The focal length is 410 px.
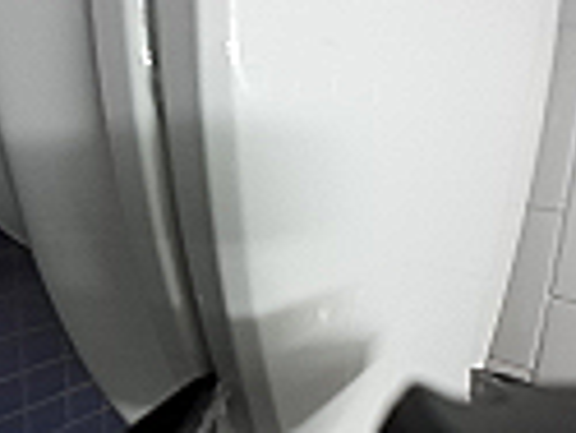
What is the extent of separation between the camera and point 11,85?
118 mm

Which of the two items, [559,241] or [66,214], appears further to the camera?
[559,241]

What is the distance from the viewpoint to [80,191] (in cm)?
11.9

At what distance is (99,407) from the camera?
0.597 meters

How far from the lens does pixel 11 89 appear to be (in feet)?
0.388

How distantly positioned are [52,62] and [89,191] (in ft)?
0.117

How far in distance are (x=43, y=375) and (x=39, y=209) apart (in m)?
0.514

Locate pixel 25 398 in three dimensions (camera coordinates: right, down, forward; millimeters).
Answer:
(-339, 235, 514)

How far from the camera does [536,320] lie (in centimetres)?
41.5

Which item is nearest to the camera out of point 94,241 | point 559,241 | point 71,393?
point 94,241

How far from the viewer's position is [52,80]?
0.366 ft

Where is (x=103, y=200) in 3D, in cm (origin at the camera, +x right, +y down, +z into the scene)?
(-5.3, -0.5, 11.7)

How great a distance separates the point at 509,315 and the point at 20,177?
45.0 centimetres

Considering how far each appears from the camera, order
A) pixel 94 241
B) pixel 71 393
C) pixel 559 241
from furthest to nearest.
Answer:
1. pixel 71 393
2. pixel 559 241
3. pixel 94 241

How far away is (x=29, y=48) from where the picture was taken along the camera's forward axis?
0.112 m

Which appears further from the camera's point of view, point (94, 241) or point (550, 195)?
point (550, 195)

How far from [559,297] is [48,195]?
445 millimetres

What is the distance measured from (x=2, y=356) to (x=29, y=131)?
50.0cm

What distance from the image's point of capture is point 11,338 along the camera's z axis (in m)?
0.494

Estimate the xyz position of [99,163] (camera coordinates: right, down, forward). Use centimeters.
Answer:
(-5.2, -1.5, 11.3)

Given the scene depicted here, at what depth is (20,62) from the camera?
4.50 inches

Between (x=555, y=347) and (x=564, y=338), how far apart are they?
13 millimetres
